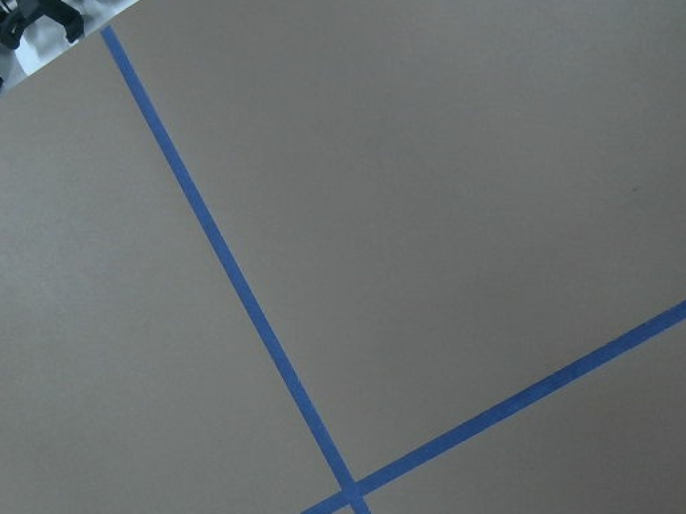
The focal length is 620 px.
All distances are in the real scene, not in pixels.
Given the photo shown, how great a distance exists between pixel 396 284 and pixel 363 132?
4.34 inches

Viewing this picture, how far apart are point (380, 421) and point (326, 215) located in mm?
145

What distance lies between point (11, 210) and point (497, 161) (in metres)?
0.367

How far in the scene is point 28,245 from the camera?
471mm

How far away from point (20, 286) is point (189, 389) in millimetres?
159

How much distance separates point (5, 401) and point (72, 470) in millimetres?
75

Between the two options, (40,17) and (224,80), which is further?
(40,17)

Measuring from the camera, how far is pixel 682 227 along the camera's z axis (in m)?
0.392

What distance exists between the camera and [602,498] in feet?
1.237

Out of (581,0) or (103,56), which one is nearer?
(581,0)

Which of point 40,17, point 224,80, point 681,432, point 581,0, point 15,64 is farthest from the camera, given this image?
point 15,64

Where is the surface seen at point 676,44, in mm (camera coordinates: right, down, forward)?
(216, -138, 409)

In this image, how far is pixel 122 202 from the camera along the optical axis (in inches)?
18.20

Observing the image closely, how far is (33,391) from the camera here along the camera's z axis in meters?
0.453

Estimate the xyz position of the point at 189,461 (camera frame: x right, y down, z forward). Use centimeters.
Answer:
(-10.7, 14.3, 42.5)

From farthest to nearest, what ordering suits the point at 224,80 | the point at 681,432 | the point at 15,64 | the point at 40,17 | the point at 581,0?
the point at 15,64
the point at 40,17
the point at 224,80
the point at 581,0
the point at 681,432

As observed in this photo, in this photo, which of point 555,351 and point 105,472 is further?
point 105,472

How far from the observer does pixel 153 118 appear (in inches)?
18.40

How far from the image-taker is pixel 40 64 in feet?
1.983

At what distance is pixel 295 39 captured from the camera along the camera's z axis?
1.496 feet

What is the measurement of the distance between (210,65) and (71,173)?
135 mm

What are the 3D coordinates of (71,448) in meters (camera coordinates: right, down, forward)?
(-0.198, 0.139, 0.442)

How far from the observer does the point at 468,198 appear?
41.8 centimetres
